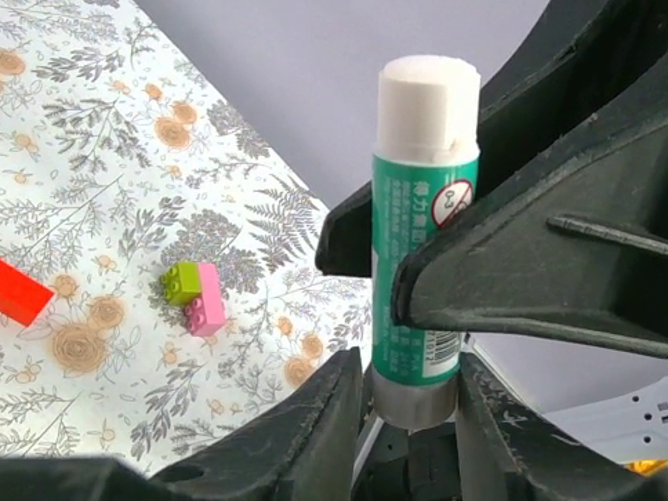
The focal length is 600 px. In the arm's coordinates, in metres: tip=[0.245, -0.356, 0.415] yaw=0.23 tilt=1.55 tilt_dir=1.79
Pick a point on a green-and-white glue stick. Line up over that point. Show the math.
Green-and-white glue stick: at (428, 83)
Spot straight below the gripper: (404, 363)
Offset right in the picture ≈ -0.046 m, ignoring height (the point only appears right of the landing spot because of the viewpoint)
Offset up in the picture ≈ 0.008 m
Picture right, in the arm's axes = (cos(yaw), sin(yaw)) = (cos(0.23), sin(0.23)) = (0.974, 0.228)
Picture up, in the arm's axes = (-sin(yaw), cos(yaw)) = (-0.228, 0.974)
Move = offset right * picture right + offset up * picture up = -0.046 * (0.974, 0.228) + 0.008 * (-0.228, 0.974) = (-0.047, -0.003) m
Goal = tip + move = (0.245, -0.356) + (-0.047, -0.003) = (0.198, -0.359) m
Length of the move = sqrt((-0.047)^2 + (-0.003)^2) = 0.047 m
Lined up to begin with (within 0.02 m)? 0.047 >= 0.02, so no
